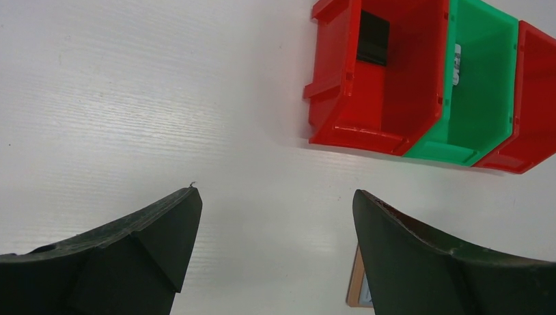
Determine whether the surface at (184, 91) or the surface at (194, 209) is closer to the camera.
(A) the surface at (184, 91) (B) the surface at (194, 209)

B

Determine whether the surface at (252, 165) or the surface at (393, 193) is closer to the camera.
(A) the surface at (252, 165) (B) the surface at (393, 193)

A

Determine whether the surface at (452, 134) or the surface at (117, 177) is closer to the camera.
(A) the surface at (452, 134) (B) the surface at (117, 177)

B

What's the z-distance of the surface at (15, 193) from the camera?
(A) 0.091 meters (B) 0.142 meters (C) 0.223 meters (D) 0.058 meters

C

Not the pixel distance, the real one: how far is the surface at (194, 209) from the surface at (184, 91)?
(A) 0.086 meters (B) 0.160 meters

B

